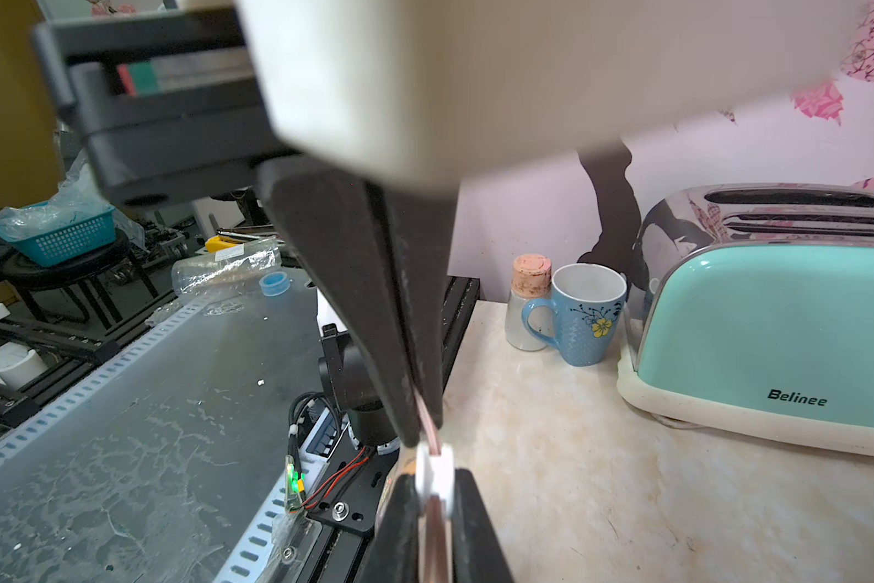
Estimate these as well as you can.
Leaving out the nearer of the toaster and the blue mug to the camera, is the toaster the one left? Answer: no
If depth keying removed only the more distant of the toaster and the blue mug, would the blue mug stay in the picture? Answer: no
If the robot clears objects from left to right in the image, which does it pick first, the toaster or the blue mug? Answer: the blue mug
If the toaster swapped spots with whatever lies at the centre of the frame, would the toaster head left or right? Answer: left
